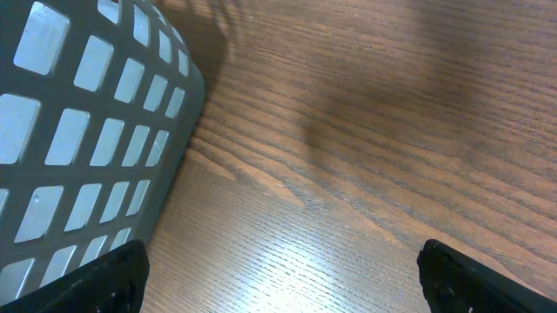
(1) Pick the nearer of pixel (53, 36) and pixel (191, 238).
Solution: pixel (53, 36)
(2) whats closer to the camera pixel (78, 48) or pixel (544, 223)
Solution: pixel (78, 48)
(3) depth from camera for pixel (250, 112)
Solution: approx. 23.0 centimetres
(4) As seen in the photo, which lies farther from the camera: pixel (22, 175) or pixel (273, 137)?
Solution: pixel (273, 137)
